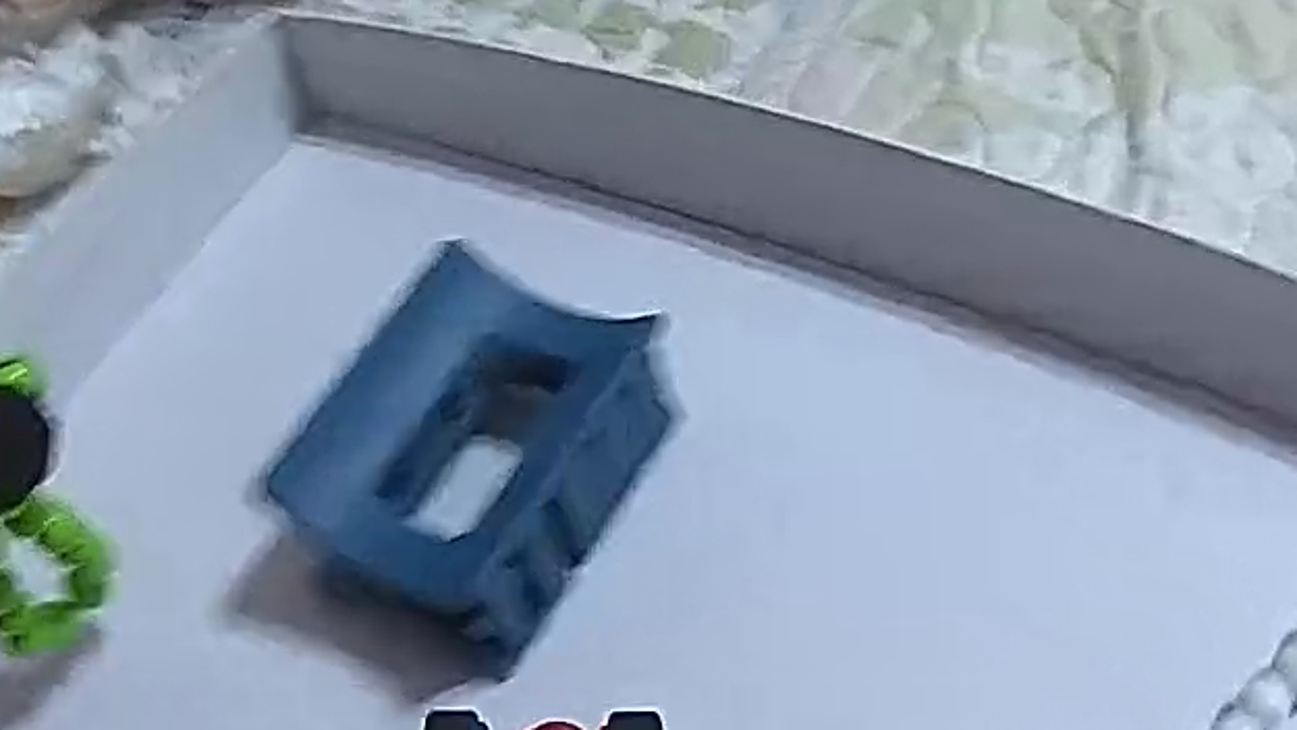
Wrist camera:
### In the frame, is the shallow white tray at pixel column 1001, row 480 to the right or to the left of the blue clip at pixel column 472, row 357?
right

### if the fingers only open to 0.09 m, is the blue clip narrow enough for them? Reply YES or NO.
YES

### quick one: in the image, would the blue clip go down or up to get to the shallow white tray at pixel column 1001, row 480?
down

